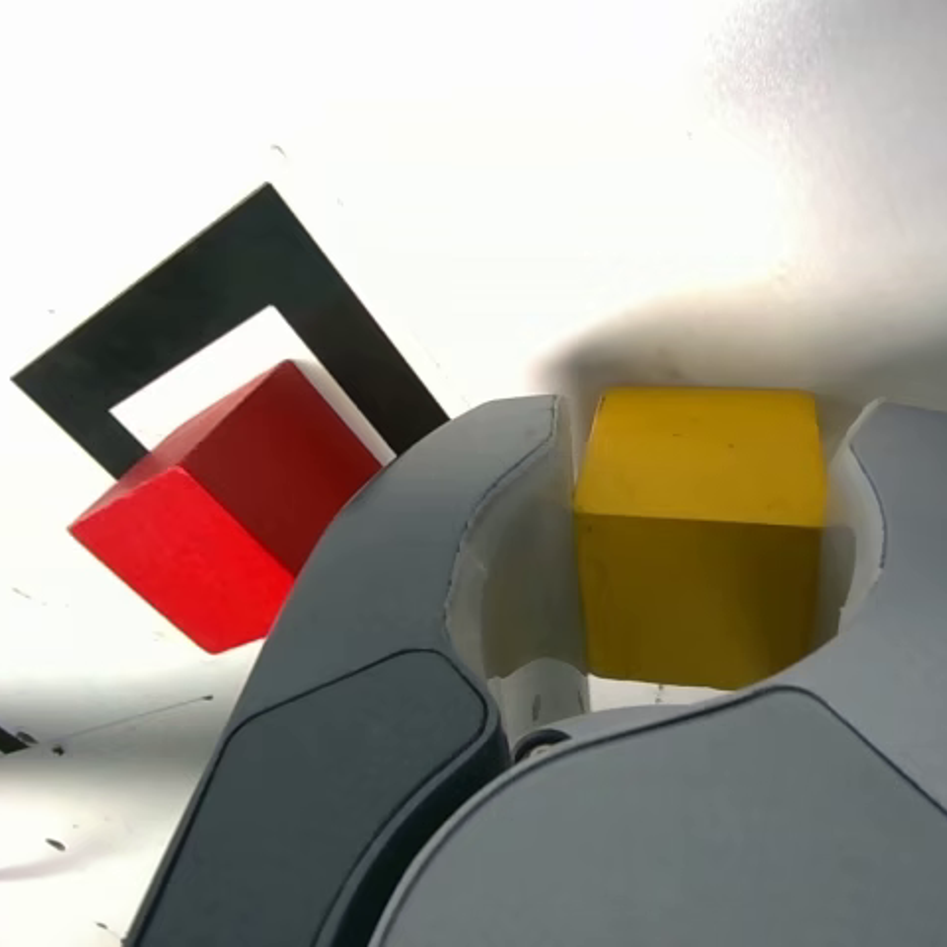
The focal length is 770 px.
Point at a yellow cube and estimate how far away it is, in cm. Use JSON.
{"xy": [697, 551], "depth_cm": 11.8}
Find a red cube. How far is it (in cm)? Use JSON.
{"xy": [221, 502], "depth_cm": 13.8}
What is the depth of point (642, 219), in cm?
13.1
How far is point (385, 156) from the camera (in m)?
0.133
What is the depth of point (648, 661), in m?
0.133
